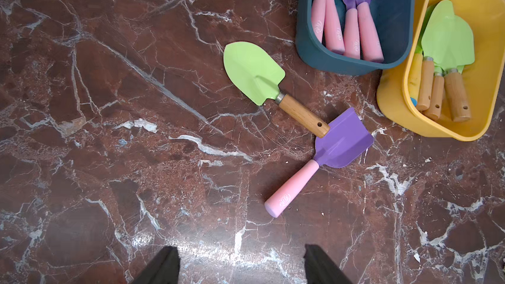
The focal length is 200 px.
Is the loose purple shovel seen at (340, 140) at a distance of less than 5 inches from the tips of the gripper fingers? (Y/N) N
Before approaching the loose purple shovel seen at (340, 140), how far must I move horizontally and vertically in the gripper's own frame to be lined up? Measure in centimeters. right by 16 centimeters, then down by 5 centimeters
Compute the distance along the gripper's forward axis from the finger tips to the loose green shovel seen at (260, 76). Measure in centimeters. 26 centimeters
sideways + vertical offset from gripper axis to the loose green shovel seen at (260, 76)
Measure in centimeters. right by 3 centimeters, then up by 3 centimeters
